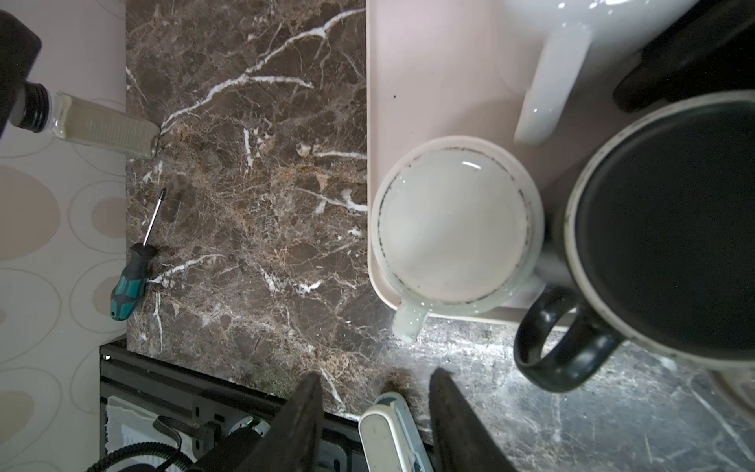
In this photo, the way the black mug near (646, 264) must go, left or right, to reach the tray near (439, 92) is left.
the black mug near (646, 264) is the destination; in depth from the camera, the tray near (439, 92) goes closer
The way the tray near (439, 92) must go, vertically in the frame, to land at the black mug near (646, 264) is down.
